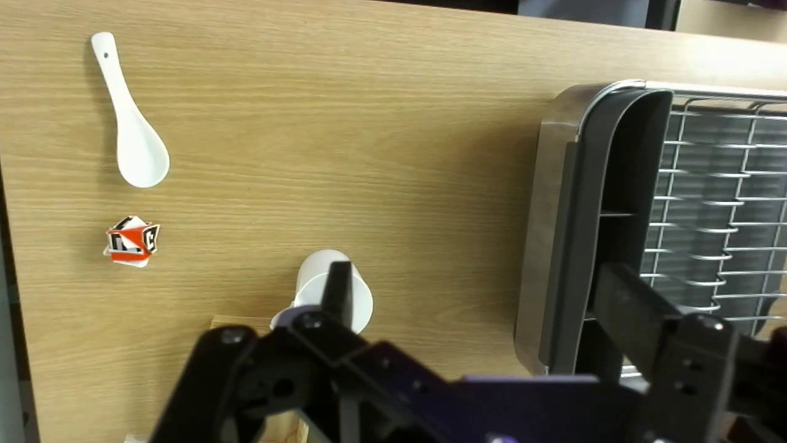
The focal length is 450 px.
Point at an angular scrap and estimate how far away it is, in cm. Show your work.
Location: (132, 242)
Endpoints: (128, 265), (134, 216)
Apparent span = sqrt((134 - 128)^2 + (265 - 216)^2) = 49 px
True span ≈ 4.7 cm
Depth = focal length * true span / apparent span = 450 * 4.7 / 49 = 43.2 cm
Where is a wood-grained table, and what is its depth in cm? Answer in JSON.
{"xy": [369, 154], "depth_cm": 46.9}
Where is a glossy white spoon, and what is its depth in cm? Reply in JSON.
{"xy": [142, 151], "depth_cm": 42.0}
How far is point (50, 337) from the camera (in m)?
0.452
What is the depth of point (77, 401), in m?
0.473
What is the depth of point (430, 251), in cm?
50.9
